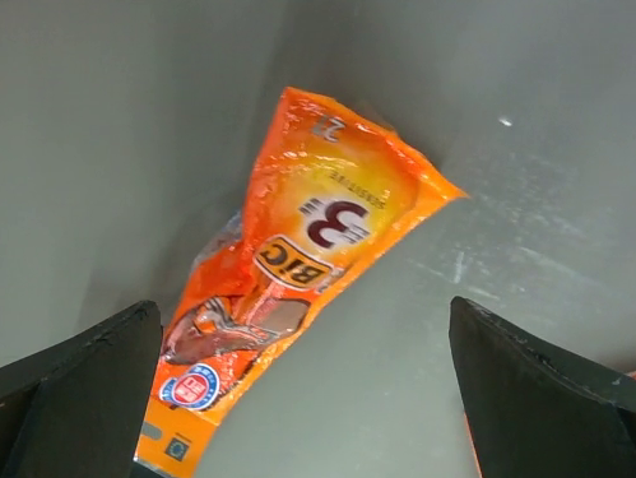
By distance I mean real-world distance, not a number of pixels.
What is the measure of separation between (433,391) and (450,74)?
0.139 meters

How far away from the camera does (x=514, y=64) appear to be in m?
0.180

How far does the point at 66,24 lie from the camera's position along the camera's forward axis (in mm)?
181

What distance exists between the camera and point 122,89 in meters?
0.188

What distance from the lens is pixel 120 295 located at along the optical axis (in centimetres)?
22.0

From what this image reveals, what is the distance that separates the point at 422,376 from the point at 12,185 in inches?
7.77

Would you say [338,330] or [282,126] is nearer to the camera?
[282,126]

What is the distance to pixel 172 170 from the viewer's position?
0.199m

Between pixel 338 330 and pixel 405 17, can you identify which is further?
pixel 338 330

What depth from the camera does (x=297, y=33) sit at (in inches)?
7.06

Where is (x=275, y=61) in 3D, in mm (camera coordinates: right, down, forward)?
(-16, -65, 183)

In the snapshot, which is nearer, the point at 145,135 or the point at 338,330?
the point at 145,135

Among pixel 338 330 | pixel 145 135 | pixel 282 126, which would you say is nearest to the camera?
pixel 282 126

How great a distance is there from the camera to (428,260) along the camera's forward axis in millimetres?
208

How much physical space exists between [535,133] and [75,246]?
7.60 inches

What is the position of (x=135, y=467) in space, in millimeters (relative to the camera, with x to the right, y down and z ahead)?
(-100, 125, 265)

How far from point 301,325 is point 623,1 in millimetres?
163

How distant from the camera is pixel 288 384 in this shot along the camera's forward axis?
0.233 m

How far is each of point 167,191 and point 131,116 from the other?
3.2cm

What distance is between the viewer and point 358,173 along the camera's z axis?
0.561 feet

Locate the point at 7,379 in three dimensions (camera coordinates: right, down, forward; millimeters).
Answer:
(-55, 25, 85)

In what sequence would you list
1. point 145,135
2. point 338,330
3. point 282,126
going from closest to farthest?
point 282,126 → point 145,135 → point 338,330

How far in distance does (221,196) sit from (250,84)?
46 mm
